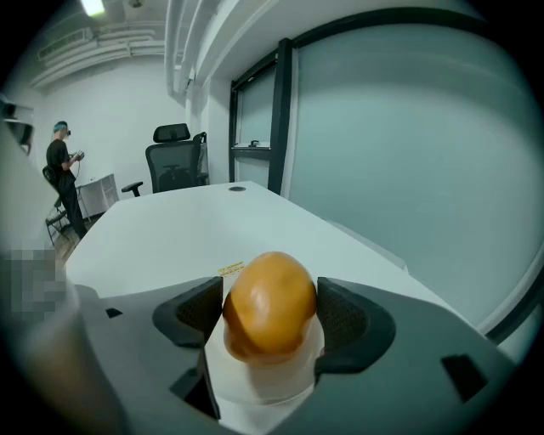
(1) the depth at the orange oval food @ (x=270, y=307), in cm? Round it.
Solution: The depth is 7 cm.
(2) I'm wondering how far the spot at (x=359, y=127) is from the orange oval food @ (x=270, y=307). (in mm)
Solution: roughly 776 mm
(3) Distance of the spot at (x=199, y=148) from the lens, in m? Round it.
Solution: It's about 1.08 m away.
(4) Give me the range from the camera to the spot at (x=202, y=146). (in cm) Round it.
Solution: It's about 143 cm away.
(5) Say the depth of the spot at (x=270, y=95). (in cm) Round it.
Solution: I'd say 86 cm.
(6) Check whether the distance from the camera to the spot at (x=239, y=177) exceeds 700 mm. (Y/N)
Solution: Y
